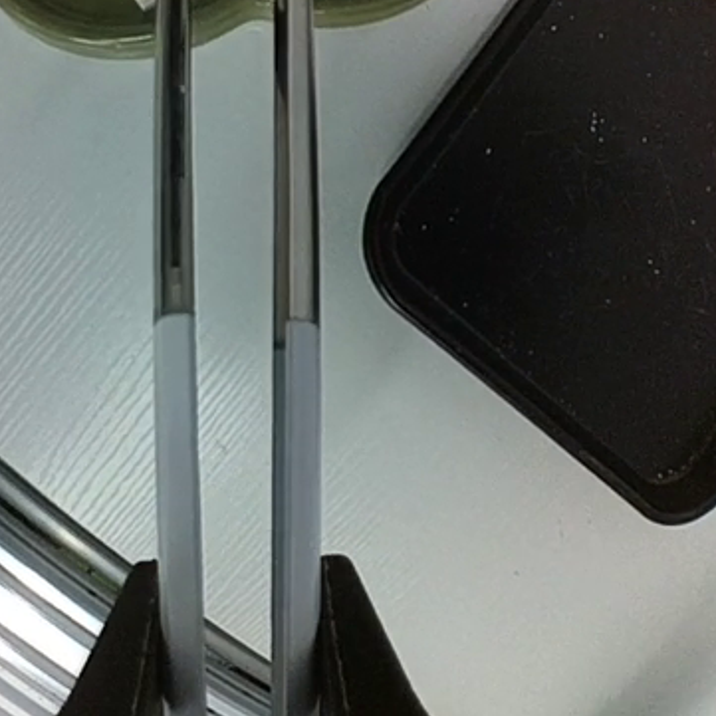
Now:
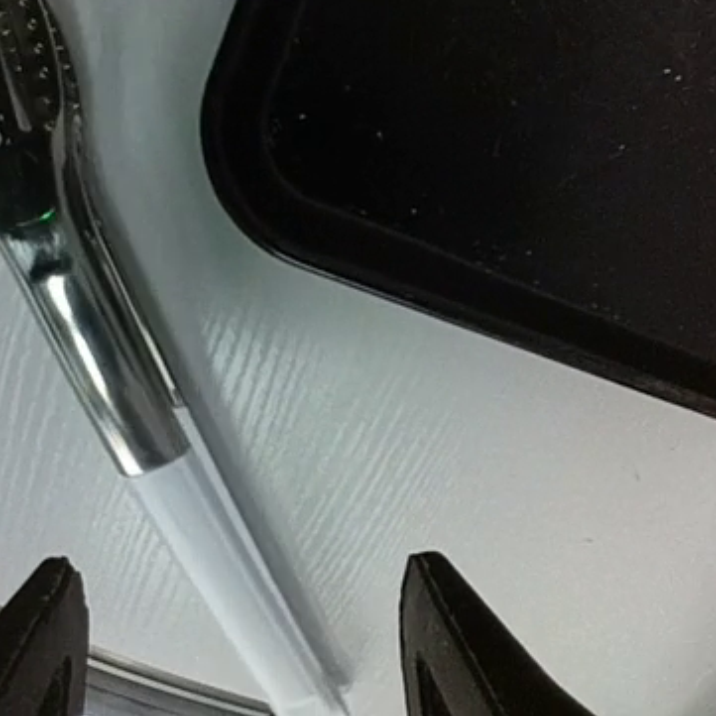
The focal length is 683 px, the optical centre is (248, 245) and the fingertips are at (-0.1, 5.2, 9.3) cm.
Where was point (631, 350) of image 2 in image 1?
[581, 435]
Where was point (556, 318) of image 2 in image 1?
[538, 398]
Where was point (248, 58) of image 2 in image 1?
[409, 172]
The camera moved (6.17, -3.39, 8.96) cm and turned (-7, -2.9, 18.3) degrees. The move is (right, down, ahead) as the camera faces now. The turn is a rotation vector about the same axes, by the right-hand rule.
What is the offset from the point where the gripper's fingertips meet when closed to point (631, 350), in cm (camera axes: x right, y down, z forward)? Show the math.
Same point in image 1: (581, 435)
Lens distortion: noticeable, but triangulation still works here
Corrected for the turn = (581, 435) rotated by (7, 2.9, -18.3) degrees = (649, 233)
Disparity in y = 233 − 350 = -117 px
Pixels from centre = 233 − 245 = -12 px
Depth = (focal length × move down − pixels from centre × move ahead) / disparity = (683 × (-3.39) − (-12) × 8.96) / (-117) = (-2315.37 − (-107.52)) / (-117) = -2207.85 / (-117) = 18.9 cm
Right of the camera ≈ 12.0 cm
Down from the camera ≈ 3.3 cm
From the fingertips = (right, down, depth) − fingertips = (12.0, 3.3, 18.9) − (-0.1, 5.2, 9.3) = (12.1, -1.9, 9.6) cm
If I closed now, would that point be between the fingertips? no
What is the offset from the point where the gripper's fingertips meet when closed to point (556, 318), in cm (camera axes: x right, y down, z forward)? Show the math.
Same point in image 1: (538, 398)
Lens distortion: noticeable, but triangulation still works here
Corrected for the turn = (538, 398) rotated by (7, 2.9, -18.3) degrees = (597, 212)
Disparity in y = 212 − 318 = -106 px
Pixels from centre = 212 − 245 = -33 px
Depth = (focal length × move down − pixels from centre × move ahead) / disparity = (683 × (-3.39) − (-33) × 8.96) / (-106) = (-2315.37 − (-295.68)) / (-106) = -2019.69 / (-106) = 19.1 cm
Right of the camera ≈ 9.3 cm
Down from the camera ≈ 2.2 cm
From the fingertips = (right, down, depth) − fingertips = (9.3, 2.2, 19.1) − (-0.1, 5.2, 9.3) = (9.4, -3.0, 9.8) cm
If I closed now, would that point be between the fingertips? no
